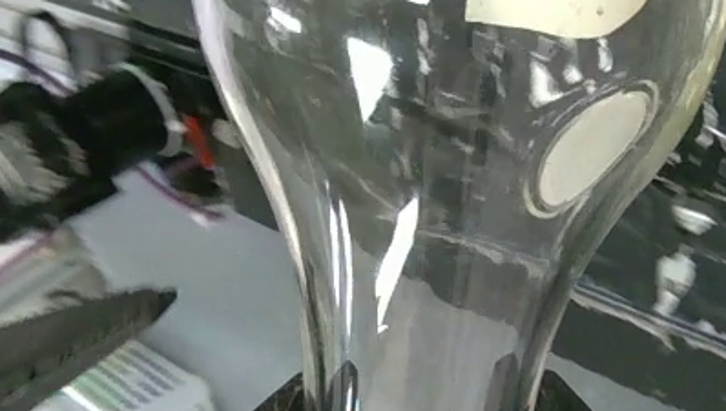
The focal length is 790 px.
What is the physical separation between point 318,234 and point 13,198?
1.395ft

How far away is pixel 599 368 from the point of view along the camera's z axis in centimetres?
40.5

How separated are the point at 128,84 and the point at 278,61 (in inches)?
19.11

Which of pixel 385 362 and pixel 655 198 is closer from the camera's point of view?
pixel 385 362

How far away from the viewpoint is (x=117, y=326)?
191 mm

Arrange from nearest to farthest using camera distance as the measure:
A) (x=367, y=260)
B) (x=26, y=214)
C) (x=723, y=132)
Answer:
(x=367, y=260), (x=723, y=132), (x=26, y=214)

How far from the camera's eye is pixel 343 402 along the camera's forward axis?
104mm

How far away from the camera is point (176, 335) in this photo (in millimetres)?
834

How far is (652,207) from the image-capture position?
1.085ft

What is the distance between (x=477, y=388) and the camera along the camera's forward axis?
0.329ft

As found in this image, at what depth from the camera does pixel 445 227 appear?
9.7 cm

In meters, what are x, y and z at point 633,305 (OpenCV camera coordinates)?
(0.131, 0.048, 0.366)

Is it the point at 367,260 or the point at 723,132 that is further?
the point at 723,132

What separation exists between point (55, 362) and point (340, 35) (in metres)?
0.127

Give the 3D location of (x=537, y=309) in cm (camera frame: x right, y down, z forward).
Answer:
(2.3, 1.4, 10.1)

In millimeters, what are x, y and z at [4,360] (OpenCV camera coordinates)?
(-85, 37, 197)

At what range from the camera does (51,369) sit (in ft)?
0.613

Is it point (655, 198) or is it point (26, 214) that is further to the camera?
point (26, 214)

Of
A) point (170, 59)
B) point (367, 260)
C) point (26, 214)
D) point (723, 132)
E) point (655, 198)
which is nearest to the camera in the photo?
point (367, 260)

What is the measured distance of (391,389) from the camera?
10.1cm

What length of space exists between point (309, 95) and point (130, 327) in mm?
115

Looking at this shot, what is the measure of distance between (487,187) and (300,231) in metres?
0.025

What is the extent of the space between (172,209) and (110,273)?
0.793 ft
